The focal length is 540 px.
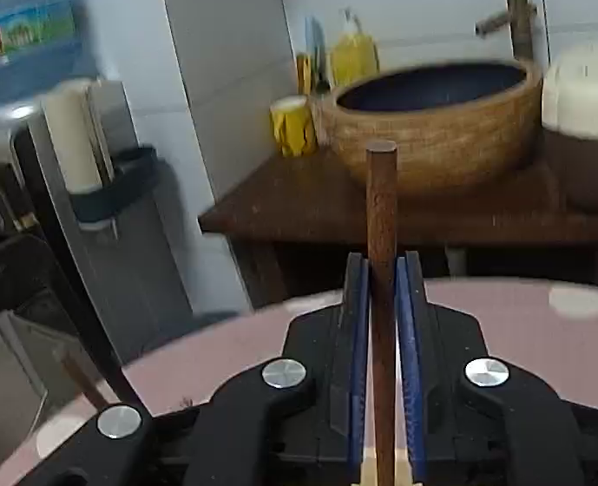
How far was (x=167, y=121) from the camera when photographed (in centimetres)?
96.4

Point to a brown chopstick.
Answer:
(381,355)

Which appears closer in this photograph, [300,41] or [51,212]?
[51,212]

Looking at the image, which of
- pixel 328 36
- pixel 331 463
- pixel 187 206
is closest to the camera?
pixel 331 463

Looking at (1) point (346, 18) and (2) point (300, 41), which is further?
(2) point (300, 41)

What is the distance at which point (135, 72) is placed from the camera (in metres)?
0.940

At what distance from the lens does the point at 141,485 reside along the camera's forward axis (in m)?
0.067

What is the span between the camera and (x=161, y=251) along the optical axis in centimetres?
112.1

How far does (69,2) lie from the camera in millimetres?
900

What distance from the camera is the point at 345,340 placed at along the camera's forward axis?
9.2 cm

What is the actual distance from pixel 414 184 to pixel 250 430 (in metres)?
0.744

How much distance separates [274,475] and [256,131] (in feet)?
3.514

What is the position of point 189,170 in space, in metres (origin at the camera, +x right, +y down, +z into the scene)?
(-0.210, -0.132, 1.000)

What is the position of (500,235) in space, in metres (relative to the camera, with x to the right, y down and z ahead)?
(0.277, -0.005, 0.706)

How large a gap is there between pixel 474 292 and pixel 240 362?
26.8 centimetres

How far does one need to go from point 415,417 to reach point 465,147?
2.306 ft

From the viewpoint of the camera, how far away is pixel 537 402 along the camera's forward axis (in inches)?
2.79

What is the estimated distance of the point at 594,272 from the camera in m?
0.709
